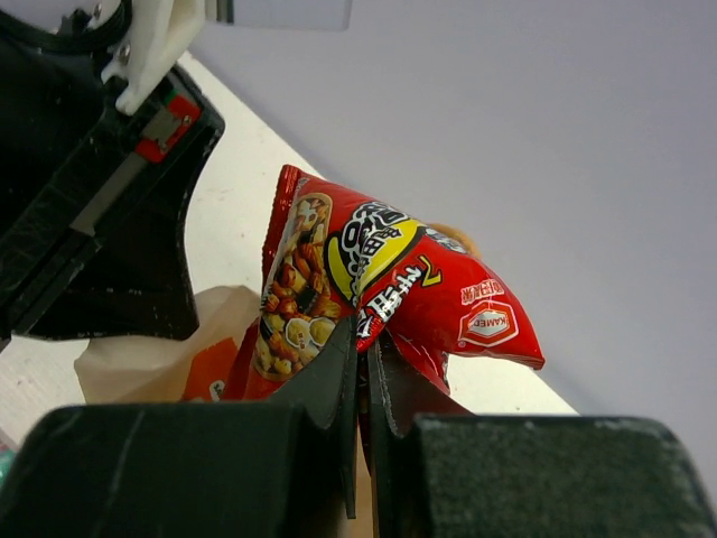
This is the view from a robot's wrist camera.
**Need depth of pixel x=206, y=308 from the camera.
1) 0.150 m
2) 0.215 m**
2

**For this image, determine the depth of pixel x=611, y=352.
1) 0.098 m
2) 0.300 m
3) 0.172 m
4) 0.526 m**
4

**Which has the larger distance to the camera, pixel x=541, y=233 or pixel x=67, y=413?
1) pixel x=541, y=233
2) pixel x=67, y=413**
1

**Calculate the distance from pixel x=67, y=413 to pixel x=625, y=72.
1) 0.926 m
2) 1.835 m
3) 0.467 m**
3

**For this image, determine the depth of pixel x=173, y=381.
1) 0.224 m
2) 0.398 m
3) 0.126 m
4) 0.071 m**
1

